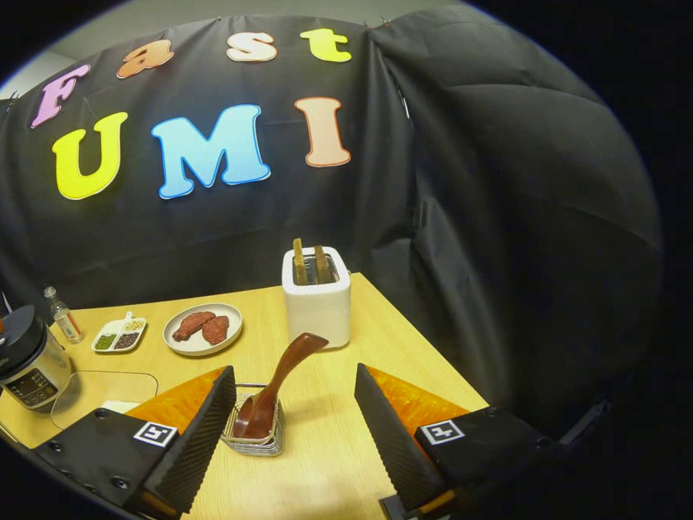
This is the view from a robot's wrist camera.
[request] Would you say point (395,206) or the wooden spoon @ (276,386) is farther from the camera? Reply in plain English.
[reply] Measured from the camera, the farther of point (395,206) and the wooden spoon @ (276,386) is point (395,206).
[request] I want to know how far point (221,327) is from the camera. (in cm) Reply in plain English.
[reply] The distance from the camera to point (221,327) is 18.6 centimeters.
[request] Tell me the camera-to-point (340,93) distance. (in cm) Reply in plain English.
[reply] From the viewpoint of this photo, point (340,93) is 27.6 centimeters away.
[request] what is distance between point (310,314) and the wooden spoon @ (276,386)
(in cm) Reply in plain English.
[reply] The actual distance between point (310,314) and the wooden spoon @ (276,386) is close to 7.2 centimeters.
